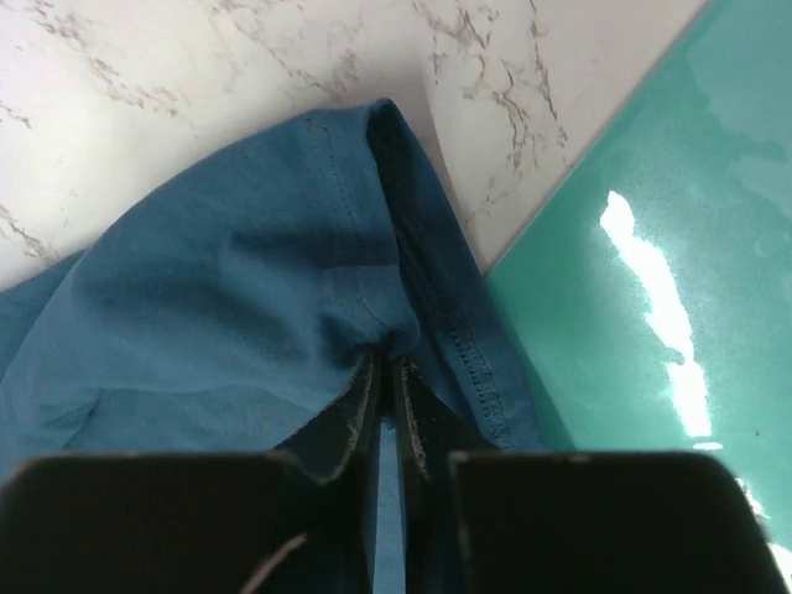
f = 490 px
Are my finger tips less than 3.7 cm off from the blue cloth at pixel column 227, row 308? no
